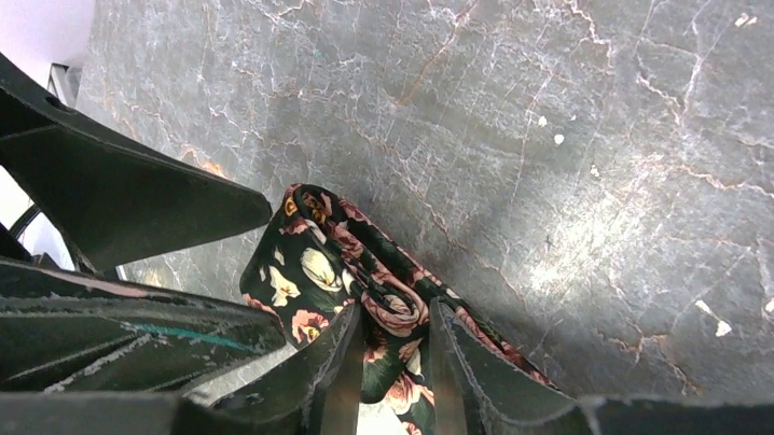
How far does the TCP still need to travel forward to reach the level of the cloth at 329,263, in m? Approximately 0.011 meters.
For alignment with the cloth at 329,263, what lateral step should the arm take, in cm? 2.1 centimeters left.
